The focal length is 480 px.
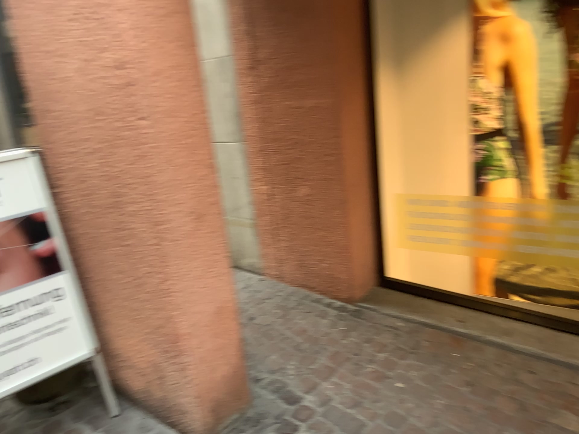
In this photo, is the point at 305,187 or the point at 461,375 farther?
the point at 305,187

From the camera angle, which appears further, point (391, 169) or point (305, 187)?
point (391, 169)

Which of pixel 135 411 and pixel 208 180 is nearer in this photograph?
pixel 135 411

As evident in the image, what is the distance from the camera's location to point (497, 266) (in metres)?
3.12

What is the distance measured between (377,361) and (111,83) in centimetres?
165

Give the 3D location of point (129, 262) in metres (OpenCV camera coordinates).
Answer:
(-0.56, 0.16, 1.73)

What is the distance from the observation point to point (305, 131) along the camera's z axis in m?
2.57

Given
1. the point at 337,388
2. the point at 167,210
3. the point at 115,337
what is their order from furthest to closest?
the point at 337,388 → the point at 115,337 → the point at 167,210

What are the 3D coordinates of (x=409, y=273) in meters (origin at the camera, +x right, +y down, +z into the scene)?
(0.92, 0.41, 3.52)

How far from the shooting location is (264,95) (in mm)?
2639

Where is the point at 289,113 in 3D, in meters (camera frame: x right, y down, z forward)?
(0.03, -0.56, 2.58)

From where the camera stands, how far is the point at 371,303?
2713mm

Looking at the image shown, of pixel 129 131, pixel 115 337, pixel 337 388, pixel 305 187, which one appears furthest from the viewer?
pixel 305 187

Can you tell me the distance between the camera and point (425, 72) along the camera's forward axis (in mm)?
3094

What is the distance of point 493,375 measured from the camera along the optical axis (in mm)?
2105

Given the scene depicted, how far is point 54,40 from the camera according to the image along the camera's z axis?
160cm

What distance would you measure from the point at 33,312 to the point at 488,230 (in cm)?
210

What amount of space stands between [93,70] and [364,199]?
2.11 meters

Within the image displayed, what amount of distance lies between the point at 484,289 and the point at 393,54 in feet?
5.42

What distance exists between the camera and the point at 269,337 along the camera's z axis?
251 cm

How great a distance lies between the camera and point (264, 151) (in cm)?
276

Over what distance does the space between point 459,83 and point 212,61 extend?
151 cm

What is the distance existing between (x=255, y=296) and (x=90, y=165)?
147 centimetres
